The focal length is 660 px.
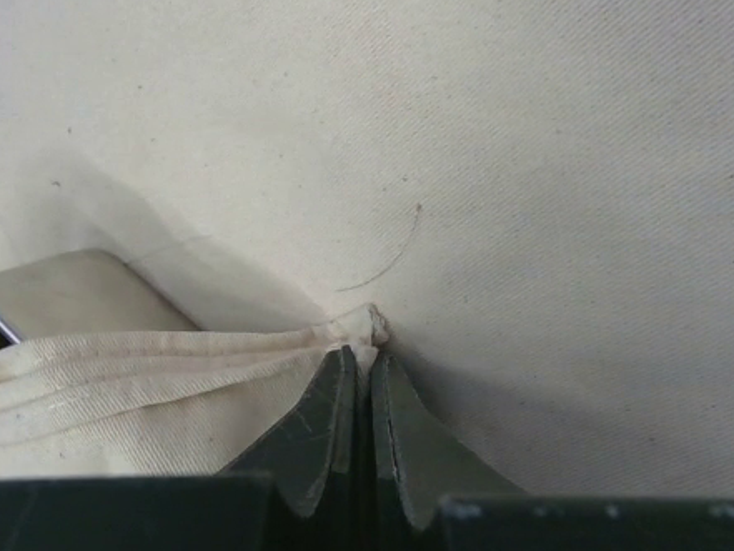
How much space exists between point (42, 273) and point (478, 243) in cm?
11.6

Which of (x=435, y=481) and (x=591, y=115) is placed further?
(x=591, y=115)

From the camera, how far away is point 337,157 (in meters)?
0.137

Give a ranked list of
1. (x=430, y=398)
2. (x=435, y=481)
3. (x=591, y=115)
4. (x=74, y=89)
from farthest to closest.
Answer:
(x=74, y=89), (x=430, y=398), (x=591, y=115), (x=435, y=481)

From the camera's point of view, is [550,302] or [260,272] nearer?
[550,302]

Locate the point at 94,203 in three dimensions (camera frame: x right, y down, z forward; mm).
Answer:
(-79, -21, 190)

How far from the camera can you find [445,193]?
0.125m

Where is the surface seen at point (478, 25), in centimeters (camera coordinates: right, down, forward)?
(1.9, -4.2, 11.2)

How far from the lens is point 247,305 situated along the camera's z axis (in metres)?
0.166

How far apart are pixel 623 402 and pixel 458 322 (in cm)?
3.4

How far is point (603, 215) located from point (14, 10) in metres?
0.170

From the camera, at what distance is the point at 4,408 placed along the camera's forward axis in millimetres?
152

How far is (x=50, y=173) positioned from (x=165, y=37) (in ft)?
0.231

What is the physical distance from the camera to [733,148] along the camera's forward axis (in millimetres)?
96

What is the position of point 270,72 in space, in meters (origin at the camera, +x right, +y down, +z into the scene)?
(-0.020, -0.043, 0.140)

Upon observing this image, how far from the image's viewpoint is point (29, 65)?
18.8 cm

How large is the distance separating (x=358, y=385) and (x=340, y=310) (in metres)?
0.028

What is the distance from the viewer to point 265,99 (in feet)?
0.467

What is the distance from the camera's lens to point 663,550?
0.102 ft

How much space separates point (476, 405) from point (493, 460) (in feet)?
0.043

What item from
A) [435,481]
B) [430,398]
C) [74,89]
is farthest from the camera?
[74,89]

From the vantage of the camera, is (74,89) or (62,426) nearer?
(62,426)

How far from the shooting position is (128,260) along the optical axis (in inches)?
7.44
